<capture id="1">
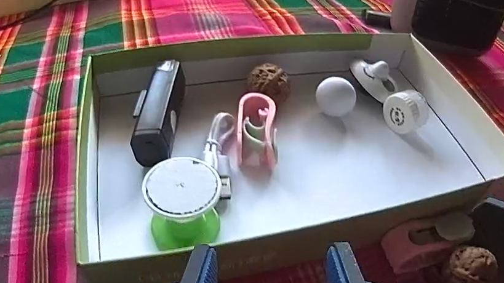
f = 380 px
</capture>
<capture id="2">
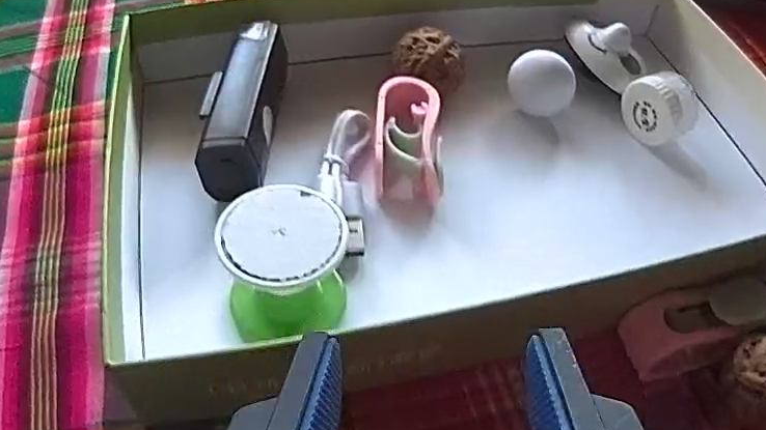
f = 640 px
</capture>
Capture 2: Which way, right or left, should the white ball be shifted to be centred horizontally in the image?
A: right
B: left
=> B
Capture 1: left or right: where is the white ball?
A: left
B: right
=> B
